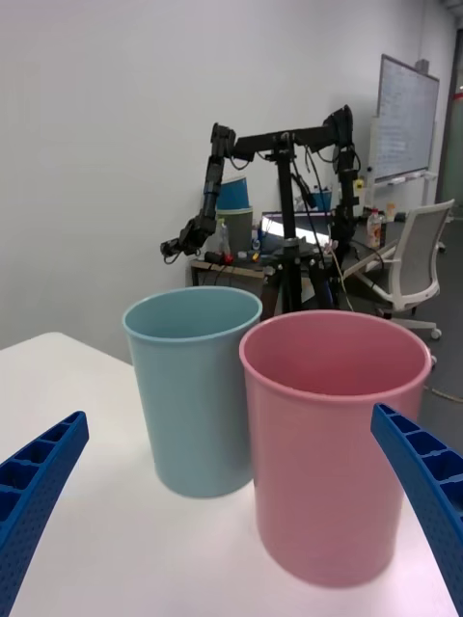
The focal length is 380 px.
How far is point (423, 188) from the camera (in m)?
4.42
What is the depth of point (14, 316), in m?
1.39
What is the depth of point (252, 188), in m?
2.34
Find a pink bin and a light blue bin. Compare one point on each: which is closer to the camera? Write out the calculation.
Pink bin: at (334, 443), depth ≈ 28.4 cm
Light blue bin: at (198, 401), depth ≈ 40.5 cm
Depths: 28.4 < 40.5
Closer to the camera: pink bin
